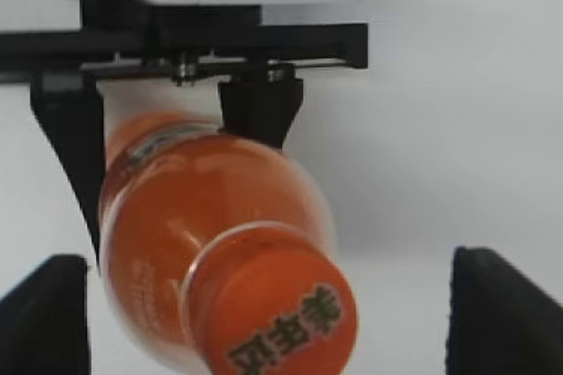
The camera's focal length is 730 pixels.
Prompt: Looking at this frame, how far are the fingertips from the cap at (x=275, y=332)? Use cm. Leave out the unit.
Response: 0.8

